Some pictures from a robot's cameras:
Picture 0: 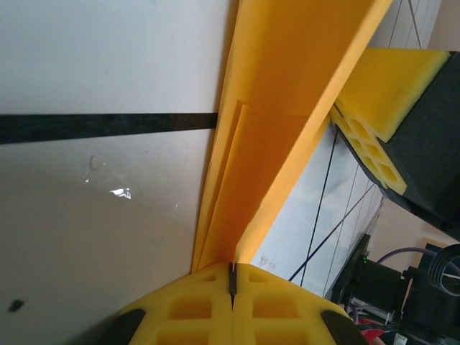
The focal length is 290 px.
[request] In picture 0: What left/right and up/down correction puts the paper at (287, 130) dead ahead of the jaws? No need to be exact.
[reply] 1in to the right, then 2in up
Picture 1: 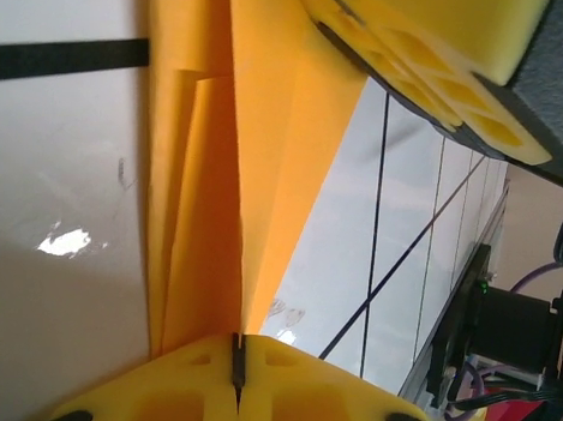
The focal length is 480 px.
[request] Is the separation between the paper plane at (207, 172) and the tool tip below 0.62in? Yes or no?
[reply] No
